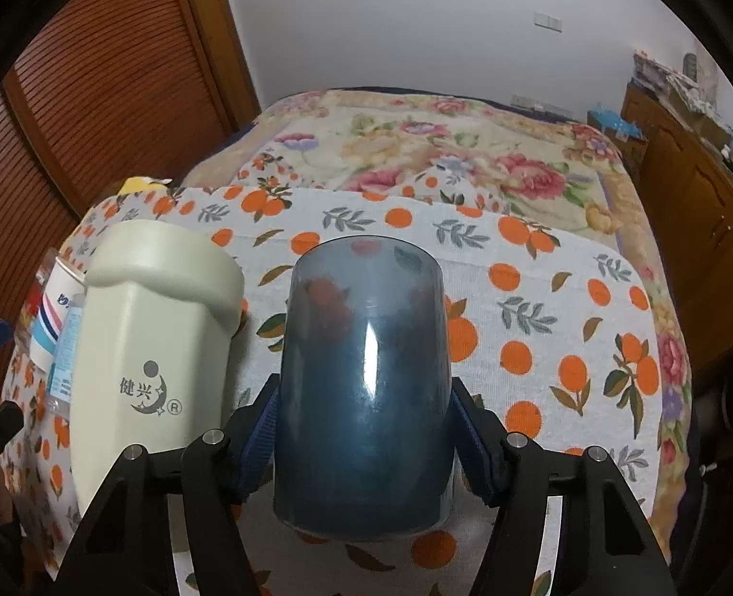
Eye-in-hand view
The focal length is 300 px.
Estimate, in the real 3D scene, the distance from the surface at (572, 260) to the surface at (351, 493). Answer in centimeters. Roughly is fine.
In the real scene, the surface at (572, 260) and the surface at (351, 493) are separated by 20 cm, point to point.
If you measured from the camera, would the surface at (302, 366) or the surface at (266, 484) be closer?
In the comparison between the surface at (302, 366) and the surface at (266, 484), the closer to the camera is the surface at (302, 366).
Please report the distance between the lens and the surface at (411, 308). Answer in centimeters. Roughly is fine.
The distance from the camera to the surface at (411, 308) is 10 cm.
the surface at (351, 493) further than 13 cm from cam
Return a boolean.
False
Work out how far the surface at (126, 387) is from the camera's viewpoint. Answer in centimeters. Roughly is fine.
As far as I can tell, the surface at (126, 387) is 7 cm from the camera.
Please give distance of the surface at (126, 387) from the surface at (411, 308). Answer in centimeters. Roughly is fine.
The 3D distance between the surface at (126, 387) and the surface at (411, 308) comes to 11 cm.
